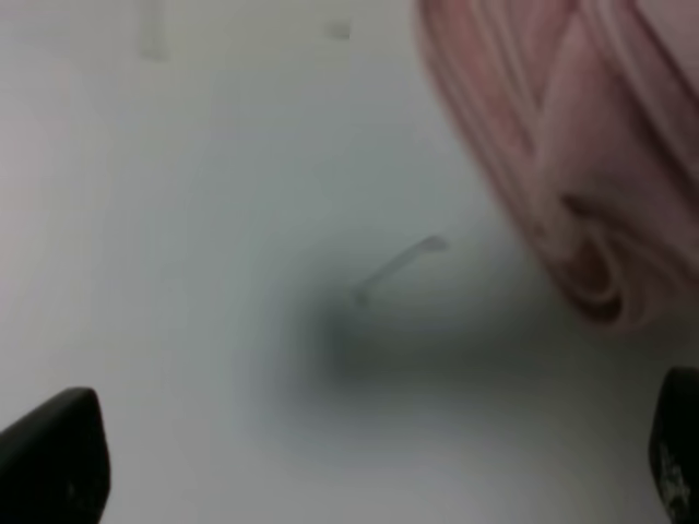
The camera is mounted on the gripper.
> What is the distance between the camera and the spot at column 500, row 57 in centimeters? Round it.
roughly 22 centimeters
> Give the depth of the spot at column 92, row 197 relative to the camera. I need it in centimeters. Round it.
roughly 22 centimeters
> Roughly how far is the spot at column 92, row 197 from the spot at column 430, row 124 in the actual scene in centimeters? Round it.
roughly 12 centimeters
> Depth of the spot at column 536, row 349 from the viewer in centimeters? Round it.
roughly 25 centimeters
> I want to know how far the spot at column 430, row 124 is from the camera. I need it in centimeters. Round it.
roughly 24 centimeters
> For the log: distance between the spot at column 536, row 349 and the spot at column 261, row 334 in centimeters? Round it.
roughly 10 centimeters
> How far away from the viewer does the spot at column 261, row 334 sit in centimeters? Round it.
roughly 23 centimeters
